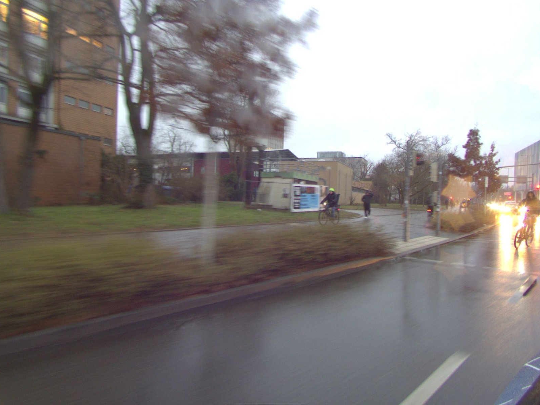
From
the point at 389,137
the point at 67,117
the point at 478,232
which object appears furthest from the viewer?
the point at 389,137

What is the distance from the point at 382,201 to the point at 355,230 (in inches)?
1684

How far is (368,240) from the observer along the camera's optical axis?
8.45 m

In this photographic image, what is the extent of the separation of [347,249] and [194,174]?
24391 millimetres

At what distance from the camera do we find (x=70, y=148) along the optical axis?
22650 mm

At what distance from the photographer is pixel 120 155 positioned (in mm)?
26490

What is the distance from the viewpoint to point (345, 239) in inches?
324

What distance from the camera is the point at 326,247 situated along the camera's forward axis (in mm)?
7193

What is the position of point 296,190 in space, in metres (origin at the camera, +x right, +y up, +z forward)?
(1.70, 0.75, 21.21)

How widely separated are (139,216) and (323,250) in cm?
951

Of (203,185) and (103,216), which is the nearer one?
(103,216)

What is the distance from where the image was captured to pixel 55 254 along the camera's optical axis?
4229 millimetres

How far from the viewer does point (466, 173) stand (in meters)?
19.3

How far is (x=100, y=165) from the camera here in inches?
1041

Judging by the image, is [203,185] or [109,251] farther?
[203,185]

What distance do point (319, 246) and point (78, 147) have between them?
22004 mm

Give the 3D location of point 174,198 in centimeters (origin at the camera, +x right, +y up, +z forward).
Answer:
(-713, 26, 2506)

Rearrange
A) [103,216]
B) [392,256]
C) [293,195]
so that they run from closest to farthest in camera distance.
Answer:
[392,256] < [103,216] < [293,195]

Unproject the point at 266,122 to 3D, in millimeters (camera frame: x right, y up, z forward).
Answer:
(-58, 1301, 5651)

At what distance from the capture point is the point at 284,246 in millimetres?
6628

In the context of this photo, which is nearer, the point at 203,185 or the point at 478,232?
the point at 478,232

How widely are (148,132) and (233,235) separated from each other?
12129mm

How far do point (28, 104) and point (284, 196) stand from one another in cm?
1397
